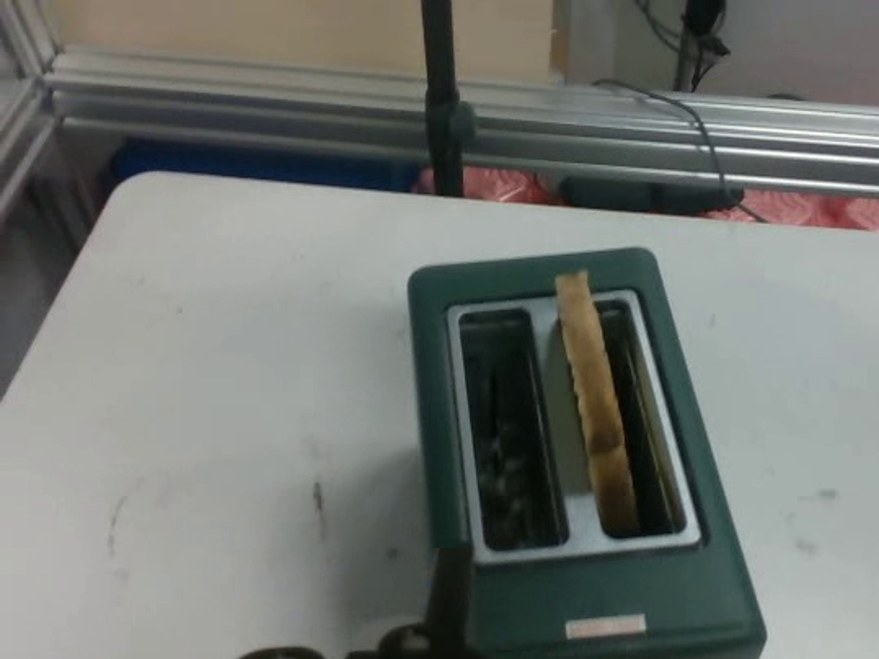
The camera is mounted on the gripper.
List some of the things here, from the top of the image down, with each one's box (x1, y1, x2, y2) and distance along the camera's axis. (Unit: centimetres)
- black metal pole: [422, 0, 463, 197], 79.4 cm
- aluminum rail: [0, 82, 57, 227], 87.5 cm
- bread slice: [556, 271, 639, 537], 38.1 cm

